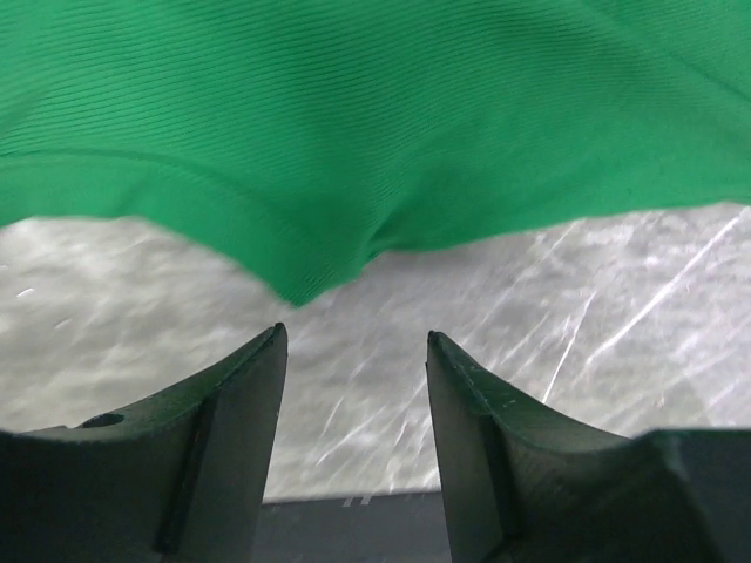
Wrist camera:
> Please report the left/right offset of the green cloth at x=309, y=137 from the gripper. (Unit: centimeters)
1.5 cm left
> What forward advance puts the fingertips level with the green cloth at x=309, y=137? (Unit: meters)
0.048 m
